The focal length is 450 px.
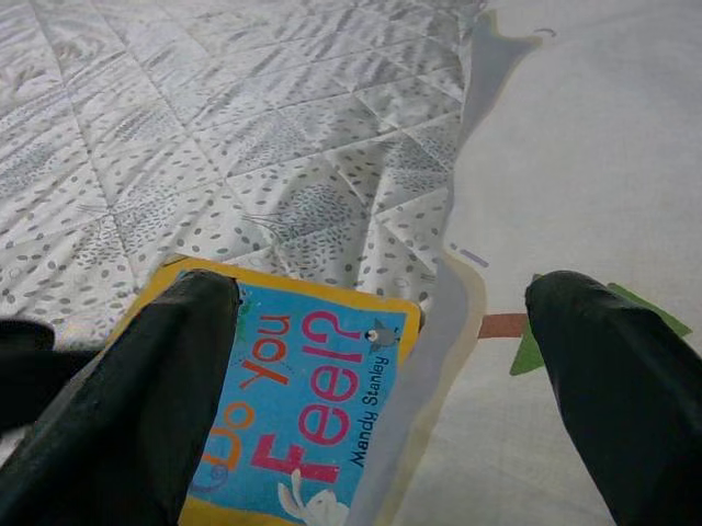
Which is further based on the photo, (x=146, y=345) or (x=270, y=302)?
(x=270, y=302)

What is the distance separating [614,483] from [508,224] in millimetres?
129

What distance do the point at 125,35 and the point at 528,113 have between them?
69.1 centimetres

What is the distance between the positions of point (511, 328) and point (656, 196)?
6.8 cm

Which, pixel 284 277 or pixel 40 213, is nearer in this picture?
pixel 284 277

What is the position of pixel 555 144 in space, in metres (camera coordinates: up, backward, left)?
(0.052, -0.202, -0.093)

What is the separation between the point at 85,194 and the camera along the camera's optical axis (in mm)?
396

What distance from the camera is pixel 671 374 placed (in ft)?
0.20

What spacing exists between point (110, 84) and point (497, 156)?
0.53 metres

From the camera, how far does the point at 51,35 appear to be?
27.65 inches

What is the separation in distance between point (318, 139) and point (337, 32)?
31.3cm

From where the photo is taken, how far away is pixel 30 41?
2.251 feet

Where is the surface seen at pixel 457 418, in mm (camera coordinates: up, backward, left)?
(-50, -141, -34)

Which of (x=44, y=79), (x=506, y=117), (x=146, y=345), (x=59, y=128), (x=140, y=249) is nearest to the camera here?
(x=146, y=345)

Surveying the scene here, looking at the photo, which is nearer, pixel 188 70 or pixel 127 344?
pixel 127 344

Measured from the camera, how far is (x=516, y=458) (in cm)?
12.5

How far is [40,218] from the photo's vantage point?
0.37 meters

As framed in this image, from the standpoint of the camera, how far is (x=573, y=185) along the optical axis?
0.18 m

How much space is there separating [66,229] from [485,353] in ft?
1.15

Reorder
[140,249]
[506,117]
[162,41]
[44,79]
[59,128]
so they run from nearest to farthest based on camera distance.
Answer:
[506,117]
[140,249]
[59,128]
[44,79]
[162,41]

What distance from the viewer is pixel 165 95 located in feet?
1.75

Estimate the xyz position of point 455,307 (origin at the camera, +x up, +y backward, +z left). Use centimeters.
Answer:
(-2.0, -18.5, -4.4)

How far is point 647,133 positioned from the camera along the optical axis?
174 millimetres
